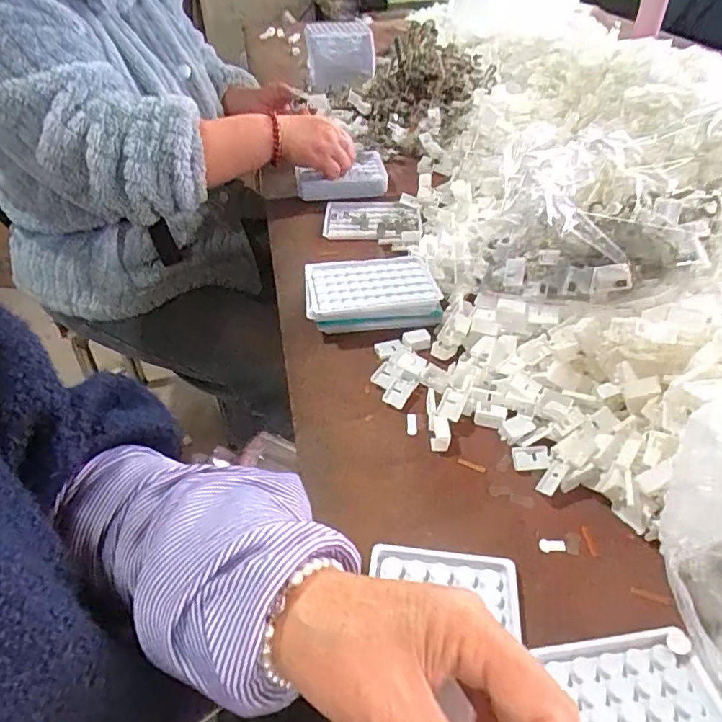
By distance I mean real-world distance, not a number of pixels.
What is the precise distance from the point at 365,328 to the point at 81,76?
1.564ft

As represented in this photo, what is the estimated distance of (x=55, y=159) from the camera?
65.4cm

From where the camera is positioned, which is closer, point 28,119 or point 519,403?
point 519,403

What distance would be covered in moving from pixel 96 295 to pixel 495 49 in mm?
1093

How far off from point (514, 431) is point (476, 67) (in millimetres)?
885

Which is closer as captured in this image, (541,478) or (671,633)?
(671,633)

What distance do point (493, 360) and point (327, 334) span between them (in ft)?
0.561

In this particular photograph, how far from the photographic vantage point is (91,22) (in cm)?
69.5

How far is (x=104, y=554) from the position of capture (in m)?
0.281

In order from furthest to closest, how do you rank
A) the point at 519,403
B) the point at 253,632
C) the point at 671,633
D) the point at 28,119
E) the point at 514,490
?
the point at 28,119, the point at 519,403, the point at 514,490, the point at 671,633, the point at 253,632

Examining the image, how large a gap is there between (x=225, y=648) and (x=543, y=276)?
15.54 inches

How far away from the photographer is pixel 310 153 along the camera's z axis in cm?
73.4

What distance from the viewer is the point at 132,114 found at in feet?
2.116

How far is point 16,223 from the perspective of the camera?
86.0 cm

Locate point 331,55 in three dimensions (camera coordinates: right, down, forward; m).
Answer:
(-0.070, -0.735, 1.263)

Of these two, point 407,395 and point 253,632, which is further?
point 407,395

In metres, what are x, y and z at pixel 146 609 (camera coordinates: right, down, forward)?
(-0.100, 0.115, 0.244)

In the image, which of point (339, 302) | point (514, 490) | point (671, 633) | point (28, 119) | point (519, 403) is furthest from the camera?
point (28, 119)

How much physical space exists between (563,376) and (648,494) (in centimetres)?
11.5

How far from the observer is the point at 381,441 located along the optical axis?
17.15 inches

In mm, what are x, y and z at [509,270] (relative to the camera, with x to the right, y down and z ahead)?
(143, -87, 503)

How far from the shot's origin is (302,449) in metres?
0.432

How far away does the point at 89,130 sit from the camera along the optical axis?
634 millimetres
